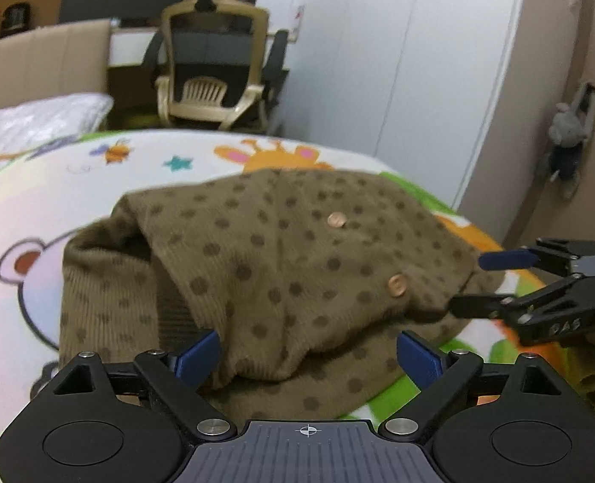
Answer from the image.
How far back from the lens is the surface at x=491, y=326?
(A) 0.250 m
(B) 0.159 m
A
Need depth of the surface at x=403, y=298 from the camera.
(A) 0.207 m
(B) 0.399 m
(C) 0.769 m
A
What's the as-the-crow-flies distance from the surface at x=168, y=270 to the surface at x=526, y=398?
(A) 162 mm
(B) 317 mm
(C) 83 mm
A
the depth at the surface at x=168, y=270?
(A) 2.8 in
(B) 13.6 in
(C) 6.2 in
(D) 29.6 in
C
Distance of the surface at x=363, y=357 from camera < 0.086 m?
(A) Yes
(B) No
B
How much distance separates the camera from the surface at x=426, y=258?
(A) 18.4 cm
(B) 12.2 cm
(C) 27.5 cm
C
